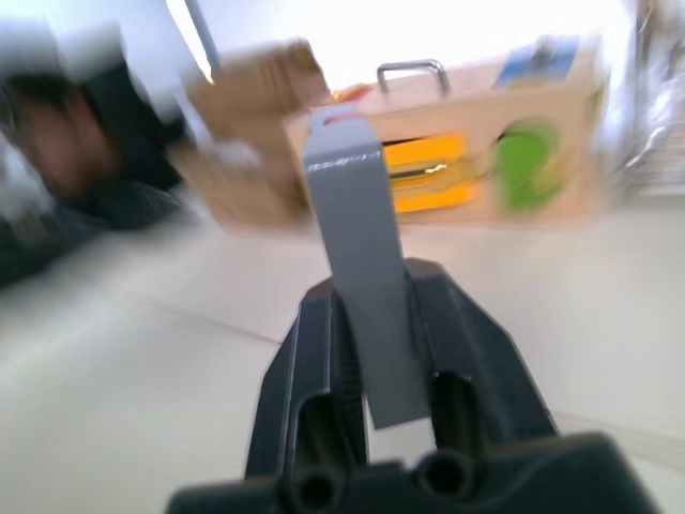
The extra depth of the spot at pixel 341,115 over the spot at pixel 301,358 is 0.038 metres.
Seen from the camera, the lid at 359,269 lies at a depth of 0.081 metres.
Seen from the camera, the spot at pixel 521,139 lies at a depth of 0.327 metres.
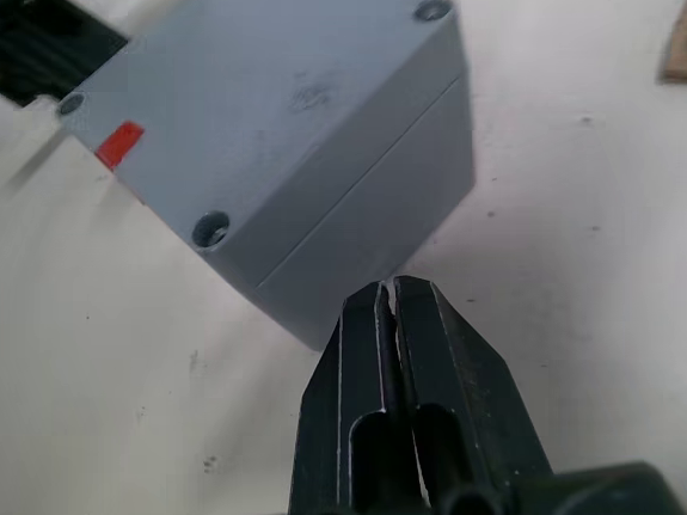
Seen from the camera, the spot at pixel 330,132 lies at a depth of 0.077 metres.
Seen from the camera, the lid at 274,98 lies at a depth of 0.082 metres.
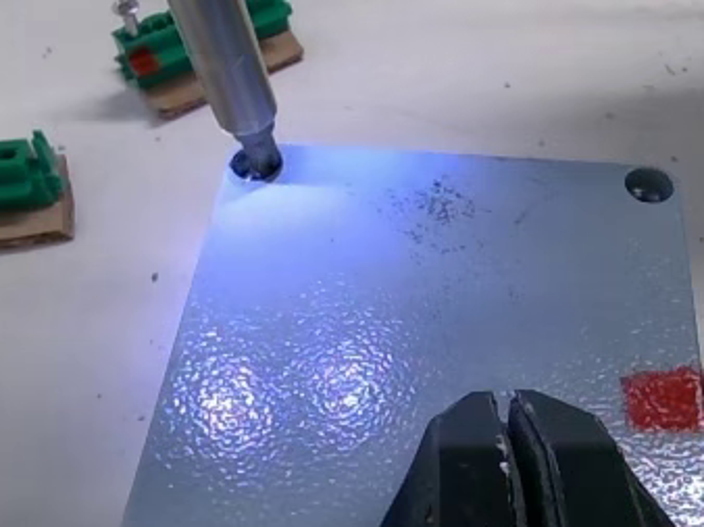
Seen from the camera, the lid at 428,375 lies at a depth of 0.108 metres.
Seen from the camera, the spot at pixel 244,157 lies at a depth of 0.137 metres.
